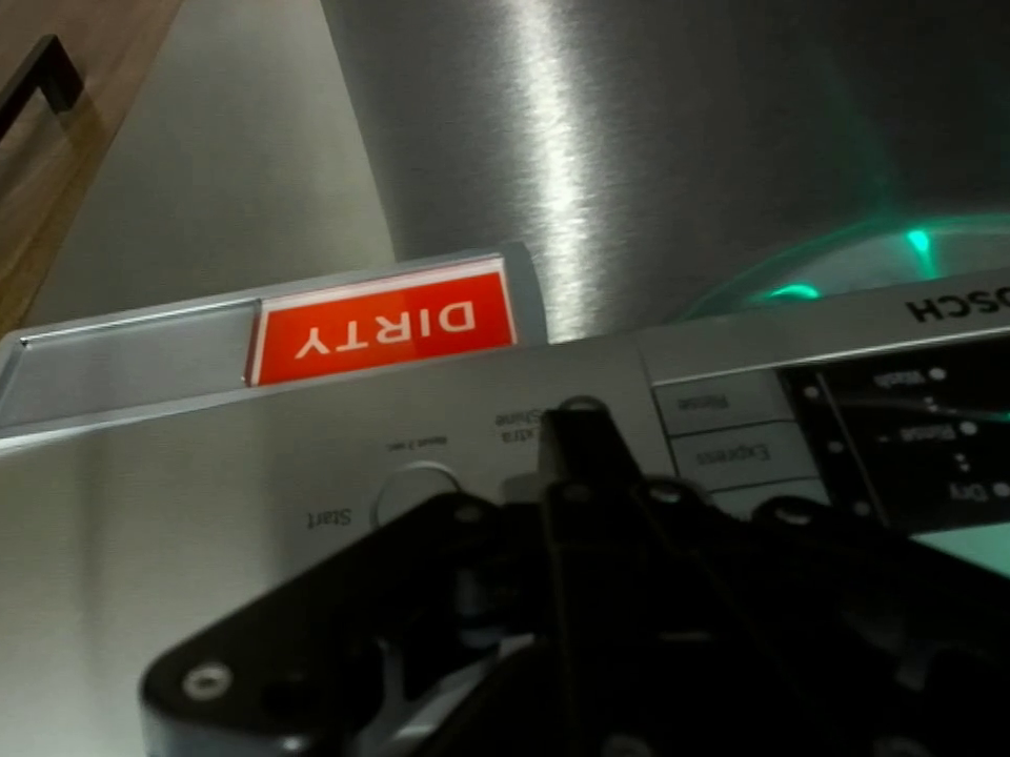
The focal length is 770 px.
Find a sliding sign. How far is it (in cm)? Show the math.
Position in the image: (430, 313)
Endpoints: (255, 343), (507, 300)
Apparent size = sqrt((507 - 255)^2 + (343 - 300)^2) = 256 px
Actual size: about 7.8 cm
Depth = focal length * actual size / apparent size = 770 * 7.8 / 256 = 23.5 cm
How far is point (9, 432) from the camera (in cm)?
22.0
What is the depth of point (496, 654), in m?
0.124
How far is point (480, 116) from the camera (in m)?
0.330
